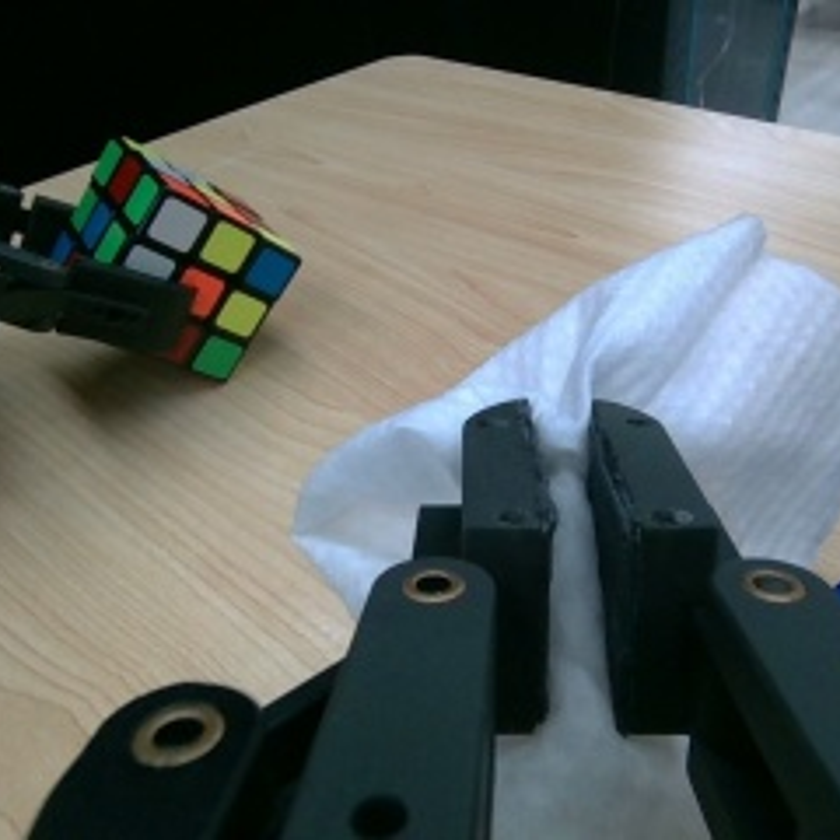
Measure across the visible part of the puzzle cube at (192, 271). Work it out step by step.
Real size ≈ 7.2 cm
Endpoints: (82, 203), (263, 316)
Size in pixels = sqrt((263 - 82)^2 + (316 - 203)^2) = 213 px
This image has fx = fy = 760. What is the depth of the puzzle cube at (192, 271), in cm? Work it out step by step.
Distance from the camera = focal length * real size / size in pixels = 760 * 7.2 / 213 = 25.7 cm
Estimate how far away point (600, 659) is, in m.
0.086
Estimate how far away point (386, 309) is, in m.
0.319
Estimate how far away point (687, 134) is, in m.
0.449
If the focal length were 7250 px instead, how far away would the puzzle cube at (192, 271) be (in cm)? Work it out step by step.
Distance from the camera = focal length * real size / size in pixels = 7250 * 7.2 / 213 = 245.1 cm
